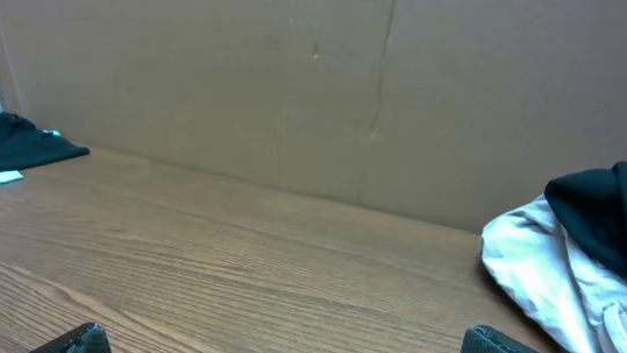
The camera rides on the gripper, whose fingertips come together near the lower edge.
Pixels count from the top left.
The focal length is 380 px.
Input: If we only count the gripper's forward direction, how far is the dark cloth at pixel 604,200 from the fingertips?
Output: 26.3 centimetres
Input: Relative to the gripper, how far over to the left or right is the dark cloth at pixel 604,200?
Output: Right by 31.0 centimetres
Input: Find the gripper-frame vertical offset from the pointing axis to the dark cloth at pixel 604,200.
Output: Down by 7.6 centimetres
